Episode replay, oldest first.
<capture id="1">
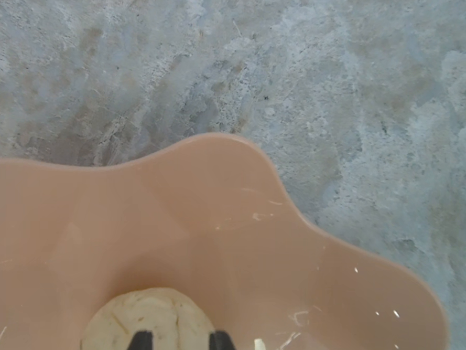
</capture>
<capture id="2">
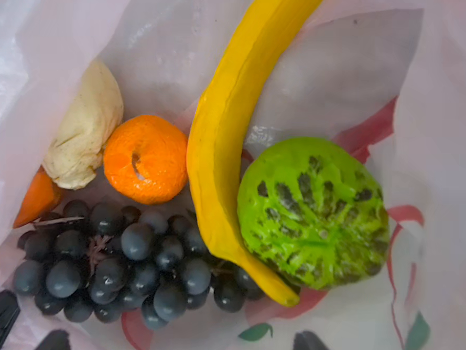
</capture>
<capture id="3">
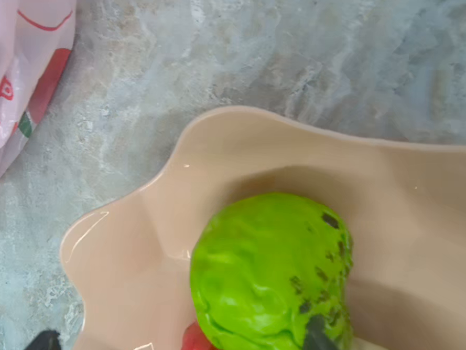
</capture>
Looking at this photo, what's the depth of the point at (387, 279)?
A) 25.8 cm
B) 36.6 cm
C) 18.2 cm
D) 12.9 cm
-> C
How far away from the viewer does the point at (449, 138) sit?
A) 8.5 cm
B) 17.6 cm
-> B
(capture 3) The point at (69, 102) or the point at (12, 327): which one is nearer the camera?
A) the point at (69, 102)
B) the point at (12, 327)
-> A
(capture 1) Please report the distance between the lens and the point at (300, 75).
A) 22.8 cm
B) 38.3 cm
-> A
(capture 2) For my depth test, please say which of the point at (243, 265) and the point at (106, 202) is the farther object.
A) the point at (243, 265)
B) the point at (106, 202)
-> B
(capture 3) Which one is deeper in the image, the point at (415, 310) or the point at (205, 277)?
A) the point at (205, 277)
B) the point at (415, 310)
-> B
